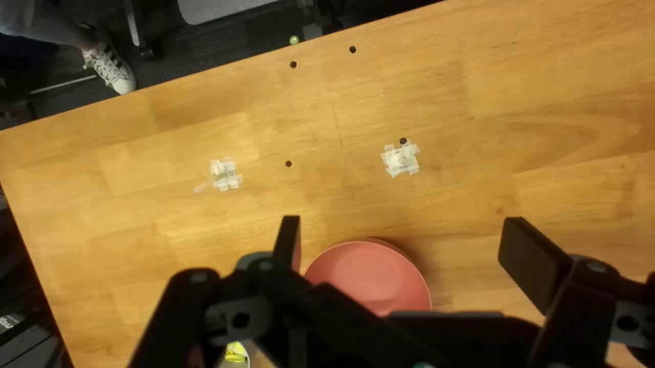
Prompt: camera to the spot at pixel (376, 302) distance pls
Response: 54 cm

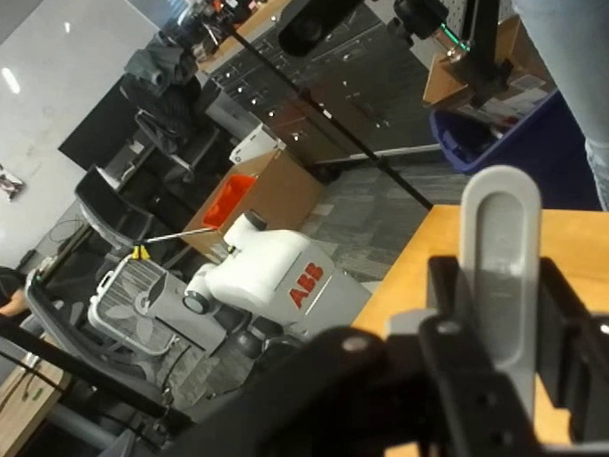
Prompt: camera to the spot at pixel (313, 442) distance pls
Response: 11 cm

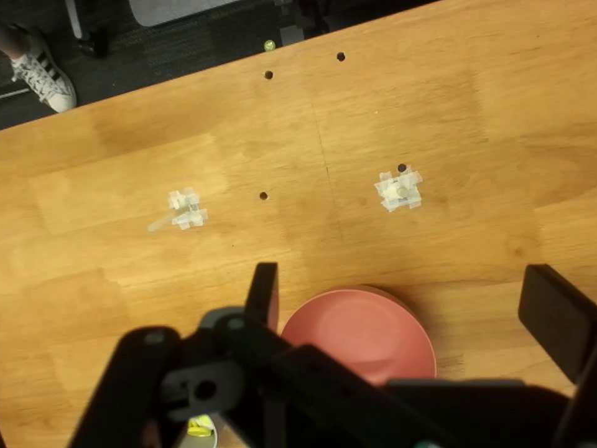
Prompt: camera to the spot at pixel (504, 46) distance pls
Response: 43 cm

